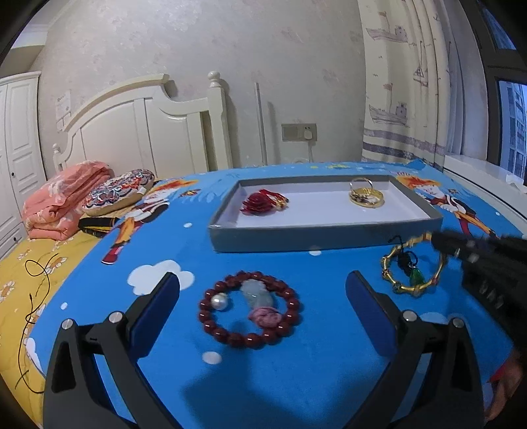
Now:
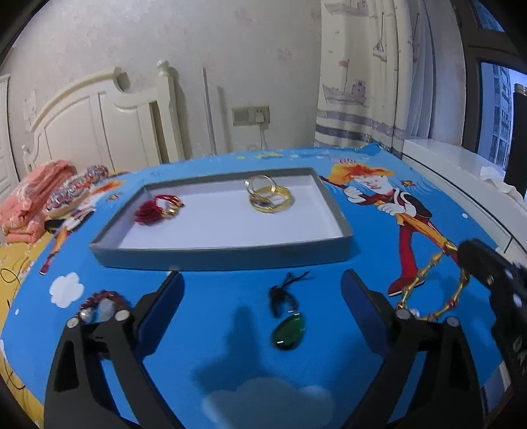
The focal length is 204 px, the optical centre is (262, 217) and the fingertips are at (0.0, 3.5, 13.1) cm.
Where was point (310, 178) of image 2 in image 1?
[389, 183]
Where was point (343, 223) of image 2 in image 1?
[433, 211]
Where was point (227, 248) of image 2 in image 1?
[368, 224]
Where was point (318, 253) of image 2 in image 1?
[423, 229]
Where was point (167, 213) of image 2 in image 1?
[279, 204]
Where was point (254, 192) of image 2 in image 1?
[355, 191]
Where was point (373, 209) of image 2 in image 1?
[438, 207]
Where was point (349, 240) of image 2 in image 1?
[441, 220]
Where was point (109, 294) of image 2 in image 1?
[251, 275]
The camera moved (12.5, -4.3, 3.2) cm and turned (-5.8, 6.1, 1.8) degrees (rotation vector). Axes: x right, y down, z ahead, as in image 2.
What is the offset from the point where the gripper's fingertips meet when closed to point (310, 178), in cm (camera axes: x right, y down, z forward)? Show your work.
Match in image 1: (389, 183)
Lens distortion: too large to triangulate
Depth by eye ≈ 31.0 cm
Right of the camera ≈ 7.5 cm
Down from the camera ≈ -6.1 cm
Offset = (right, down, depth) - fingertips = (7.5, -6.1, 31.0) - (0.0, 3.5, 13.1) = (7.5, -9.6, 17.9) cm
Would closing now pinch that exact spot? no
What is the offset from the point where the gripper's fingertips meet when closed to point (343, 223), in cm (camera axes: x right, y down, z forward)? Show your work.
Match in image 1: (433, 211)
Lens distortion: too large to triangulate
Depth by eye ≈ 19.2 cm
Right of the camera ≈ 8.1 cm
Down from the camera ≈ 0.7 cm
Offset = (right, down, depth) - fingertips = (8.1, 0.7, 19.2) - (0.0, 3.5, 13.1) = (8.1, -2.8, 6.1) cm
Would closing now pinch that exact spot? no
